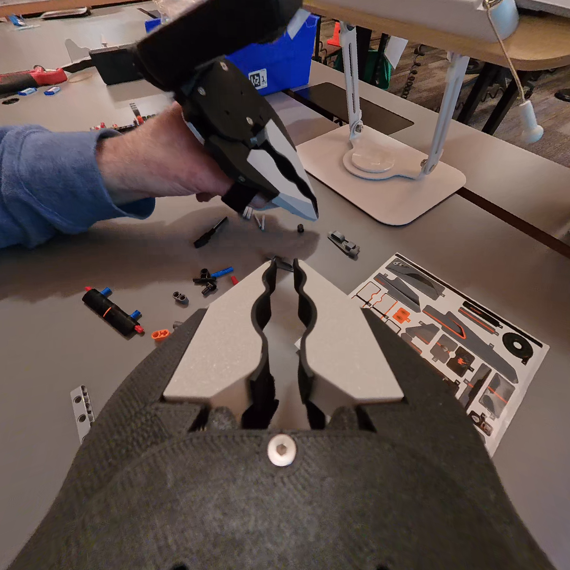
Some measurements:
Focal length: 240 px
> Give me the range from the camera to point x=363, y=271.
Approximately 25.6 centimeters.
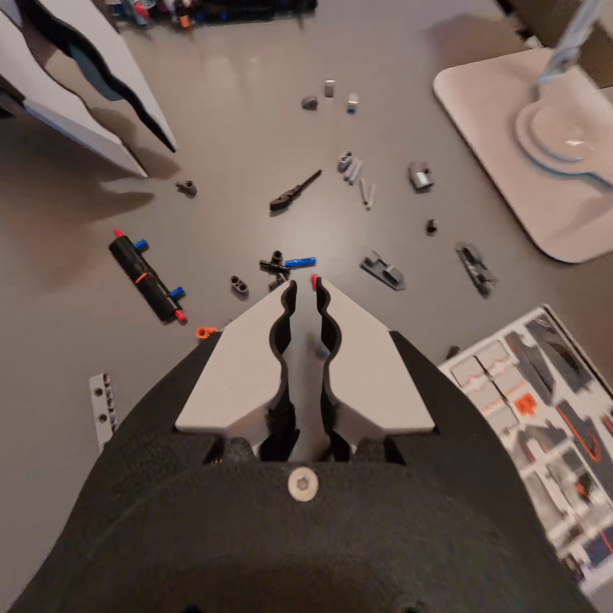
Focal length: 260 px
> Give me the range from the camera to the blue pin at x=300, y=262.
Approximately 19.5 centimeters.
